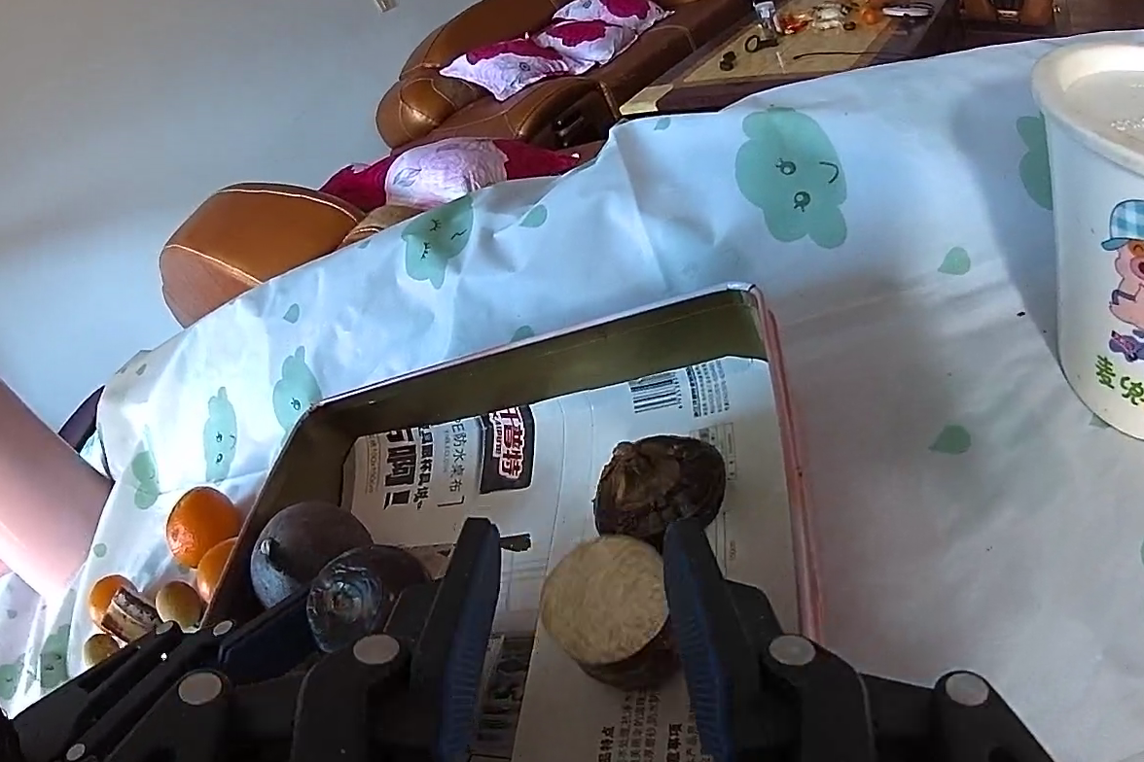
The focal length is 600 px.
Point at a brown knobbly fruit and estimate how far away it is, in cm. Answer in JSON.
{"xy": [657, 484], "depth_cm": 16.9}
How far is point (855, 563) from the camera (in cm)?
14.8
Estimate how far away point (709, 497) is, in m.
0.168
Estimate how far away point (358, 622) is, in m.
0.140
